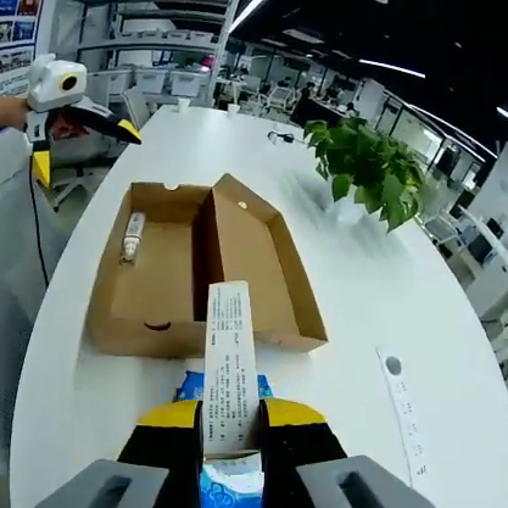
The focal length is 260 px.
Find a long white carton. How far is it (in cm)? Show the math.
Location: (230, 359)
Edge pixels: (204, 369), (256, 369)
Span in the image = 256 − 204 = 52 px
True span ≈ 2.7 cm
Depth = focal length × true span / span in the image = 260 × 2.7 / 52 = 13.5 cm
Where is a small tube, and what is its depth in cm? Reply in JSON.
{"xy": [134, 234], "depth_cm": 41.0}
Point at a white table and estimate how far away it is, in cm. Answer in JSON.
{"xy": [60, 402], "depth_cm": 24.3}
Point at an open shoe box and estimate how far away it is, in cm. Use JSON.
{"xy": [194, 261], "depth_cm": 44.0}
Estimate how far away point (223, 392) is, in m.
0.12
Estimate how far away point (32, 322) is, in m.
0.32
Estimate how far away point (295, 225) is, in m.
0.59
